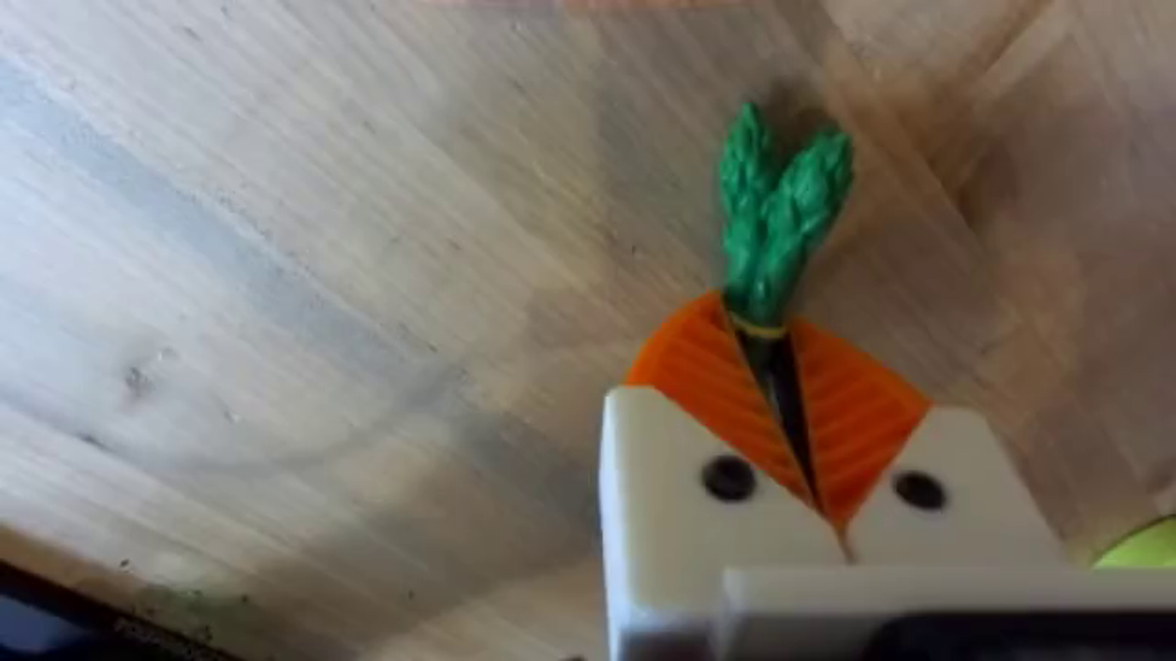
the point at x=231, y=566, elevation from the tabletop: 0 millimetres
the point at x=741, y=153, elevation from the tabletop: 21 millimetres
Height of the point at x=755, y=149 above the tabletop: 22 millimetres
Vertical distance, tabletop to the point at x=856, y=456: 106 millimetres
